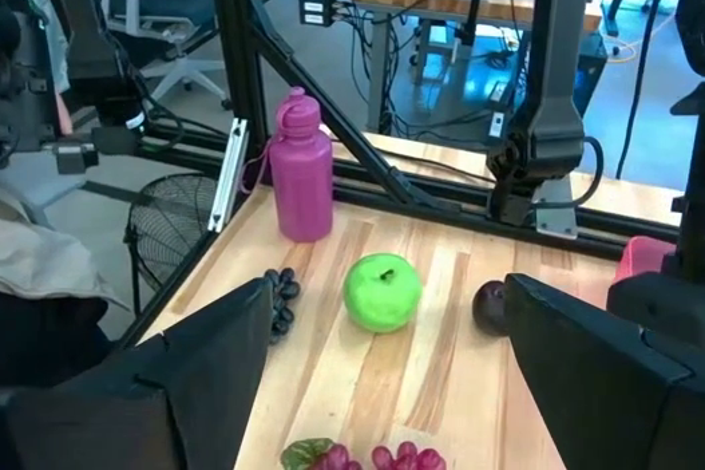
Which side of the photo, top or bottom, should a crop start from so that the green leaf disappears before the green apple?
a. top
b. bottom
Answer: b. bottom
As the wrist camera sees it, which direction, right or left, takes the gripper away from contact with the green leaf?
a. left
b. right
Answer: b. right
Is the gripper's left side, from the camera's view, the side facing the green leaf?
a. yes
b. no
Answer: a. yes
